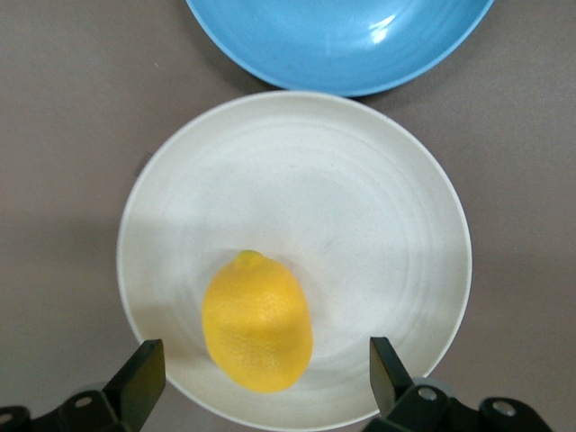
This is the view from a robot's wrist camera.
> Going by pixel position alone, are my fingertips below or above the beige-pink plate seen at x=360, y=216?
below
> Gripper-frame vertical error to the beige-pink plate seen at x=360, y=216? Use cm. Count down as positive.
-5
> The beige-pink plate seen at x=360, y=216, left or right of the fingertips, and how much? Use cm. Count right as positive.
6
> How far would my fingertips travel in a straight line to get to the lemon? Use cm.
2
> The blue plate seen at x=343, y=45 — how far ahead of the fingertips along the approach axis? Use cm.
7
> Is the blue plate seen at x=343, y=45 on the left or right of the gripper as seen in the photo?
right
